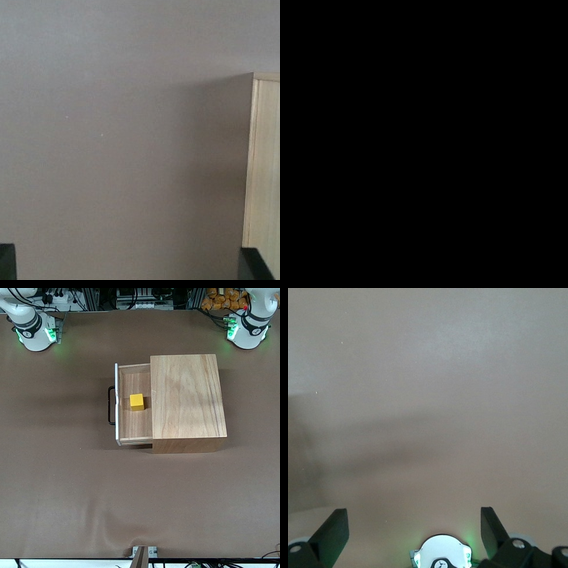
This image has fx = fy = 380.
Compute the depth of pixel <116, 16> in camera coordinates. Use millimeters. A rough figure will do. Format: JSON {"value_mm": 609}
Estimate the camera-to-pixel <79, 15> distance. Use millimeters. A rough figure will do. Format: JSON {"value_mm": 611}
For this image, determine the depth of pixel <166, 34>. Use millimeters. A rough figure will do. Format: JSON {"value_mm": 610}
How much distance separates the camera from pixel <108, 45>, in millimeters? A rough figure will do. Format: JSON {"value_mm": 617}
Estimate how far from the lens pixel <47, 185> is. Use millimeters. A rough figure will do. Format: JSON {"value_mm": 666}
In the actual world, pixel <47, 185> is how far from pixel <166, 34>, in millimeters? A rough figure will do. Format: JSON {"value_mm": 328}
